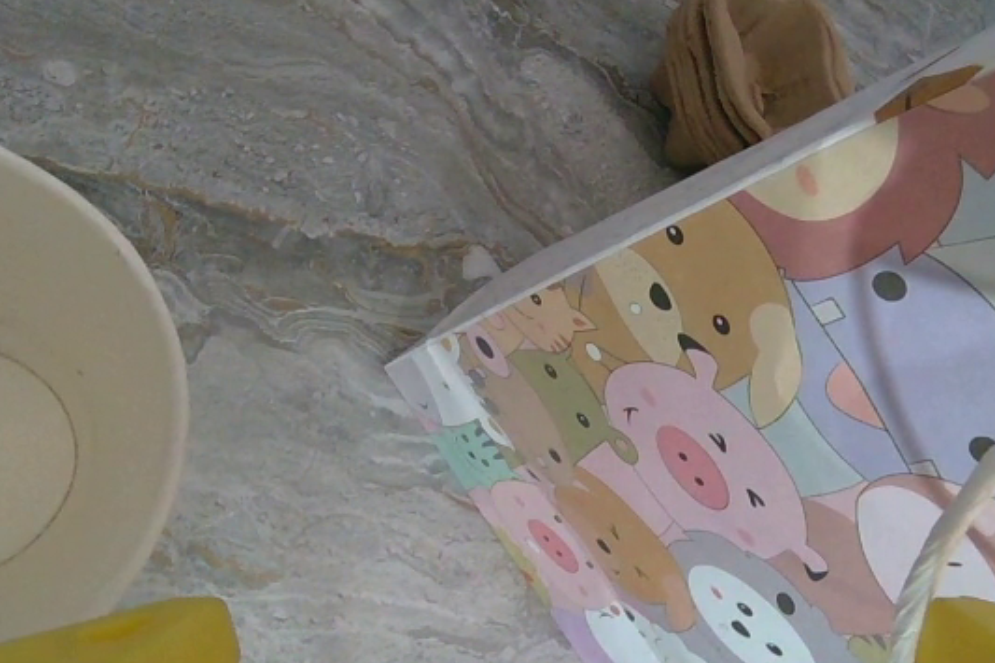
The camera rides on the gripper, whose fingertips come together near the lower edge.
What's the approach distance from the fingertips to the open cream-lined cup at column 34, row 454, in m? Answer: 0.088 meters.
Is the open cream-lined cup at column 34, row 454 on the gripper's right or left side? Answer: Left.
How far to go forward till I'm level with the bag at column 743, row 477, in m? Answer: 0.088 meters.
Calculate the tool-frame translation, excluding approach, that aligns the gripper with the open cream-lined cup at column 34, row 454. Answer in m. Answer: 0.140 meters to the left; 0.030 meters down.
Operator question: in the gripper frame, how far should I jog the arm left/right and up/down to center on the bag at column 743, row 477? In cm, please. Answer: 4.3 centimeters to the right; 3.5 centimeters down.
